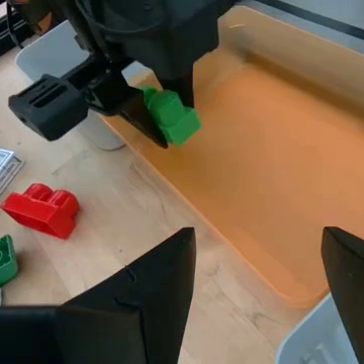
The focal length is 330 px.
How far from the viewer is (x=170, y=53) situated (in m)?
0.187

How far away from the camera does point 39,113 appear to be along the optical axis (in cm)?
20.8

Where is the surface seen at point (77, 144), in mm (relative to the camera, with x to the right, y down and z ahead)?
(-118, -42, 394)

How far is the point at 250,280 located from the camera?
24.4cm

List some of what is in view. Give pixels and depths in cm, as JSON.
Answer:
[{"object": "orange bin", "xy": [326, 151], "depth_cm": 27.9}, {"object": "red brick", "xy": [42, 208], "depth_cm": 31.2}]

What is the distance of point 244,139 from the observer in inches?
12.52

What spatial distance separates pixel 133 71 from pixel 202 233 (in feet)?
0.579

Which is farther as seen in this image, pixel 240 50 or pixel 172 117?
pixel 240 50

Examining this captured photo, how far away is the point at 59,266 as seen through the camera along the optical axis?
0.310 m

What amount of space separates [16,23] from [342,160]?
561 millimetres

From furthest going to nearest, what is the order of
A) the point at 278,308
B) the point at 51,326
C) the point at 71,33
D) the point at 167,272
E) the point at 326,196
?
the point at 71,33 > the point at 326,196 > the point at 278,308 > the point at 167,272 > the point at 51,326

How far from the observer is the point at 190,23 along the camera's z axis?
0.183 m

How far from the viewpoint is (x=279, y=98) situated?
0.330 meters

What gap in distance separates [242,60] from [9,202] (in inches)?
11.12

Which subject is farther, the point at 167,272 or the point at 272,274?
the point at 272,274

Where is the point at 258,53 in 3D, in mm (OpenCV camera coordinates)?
(84, -140, 347)

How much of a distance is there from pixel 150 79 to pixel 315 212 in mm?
197

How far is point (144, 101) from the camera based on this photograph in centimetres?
28.1
